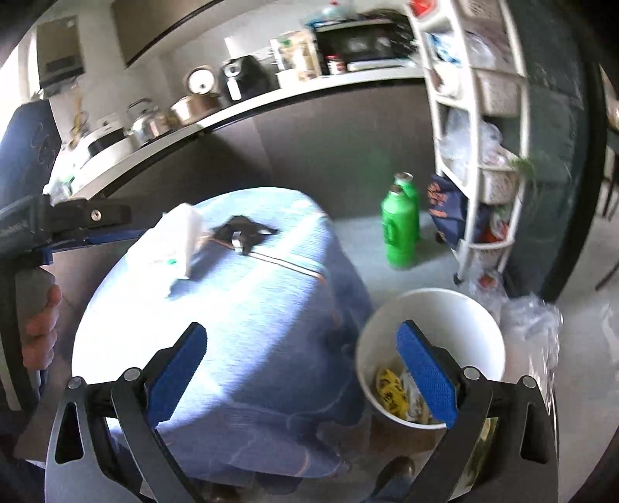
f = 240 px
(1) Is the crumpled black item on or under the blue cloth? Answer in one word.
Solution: On
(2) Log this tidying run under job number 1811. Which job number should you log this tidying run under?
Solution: Job number 1811
(3) Which one is deeper in the image, the blue cloth at (248, 329) or the white shelf cart at (474, 129)?
Solution: the white shelf cart
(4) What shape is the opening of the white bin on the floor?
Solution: Round
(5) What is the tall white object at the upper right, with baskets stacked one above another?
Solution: A shelf rack
